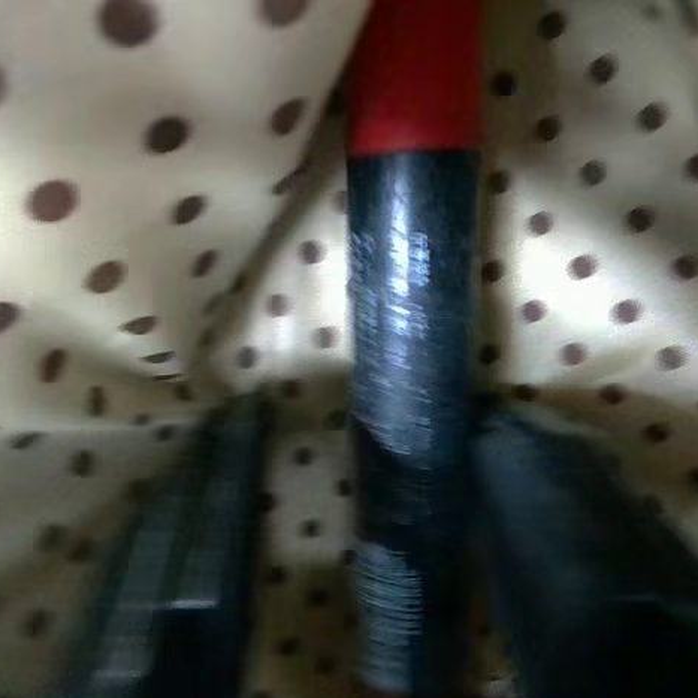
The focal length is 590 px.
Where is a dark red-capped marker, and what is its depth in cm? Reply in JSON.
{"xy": [414, 73], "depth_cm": 7.0}
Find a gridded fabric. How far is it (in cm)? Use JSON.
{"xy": [96, 201], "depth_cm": 6.7}
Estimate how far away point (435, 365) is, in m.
0.083
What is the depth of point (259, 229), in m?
0.088
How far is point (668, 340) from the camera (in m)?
0.099
